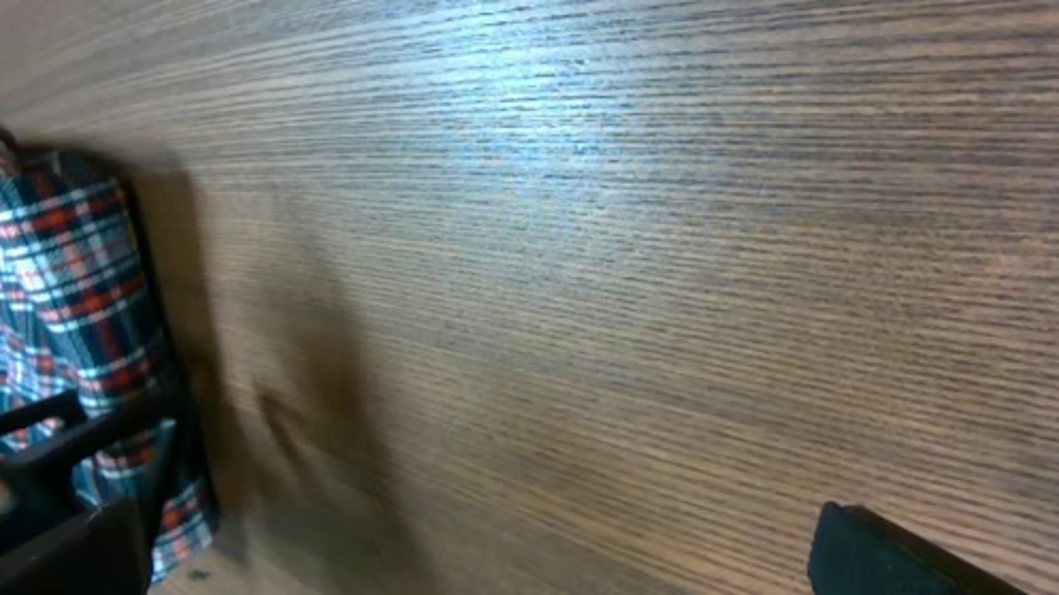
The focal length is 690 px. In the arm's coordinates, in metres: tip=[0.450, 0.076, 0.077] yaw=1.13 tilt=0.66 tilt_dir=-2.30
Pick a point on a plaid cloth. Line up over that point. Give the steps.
Plaid cloth: pixel (50, 280)
Going straight down, the gripper lands at: (717, 358)
Offset right in the picture: about -0.263 m
Offset up in the picture: about -0.014 m, after correcting for the viewing angle (in raw pixels, the point is above the landing spot)
Picture right, in the arm's axes = (cos(yaw), sin(yaw)) = (cos(1.13), sin(1.13)) = (0.427, 0.904)
Picture up, in the arm's axes = (-sin(yaw), cos(yaw)) = (-0.904, 0.427)
Move = offset right * picture right + offset up * picture up = -0.263 * (0.427, 0.904) + (-0.014) * (-0.904, 0.427) = (-0.100, -0.244) m
New position = tip + move = (0.450, 0.076) + (-0.100, -0.244) = (0.350, -0.168) m
Distance to move = sqrt((-0.100)^2 + (-0.244)^2) = 0.264 m
Already lined up (within 0.02 m)? 0.264 >= 0.02, so no
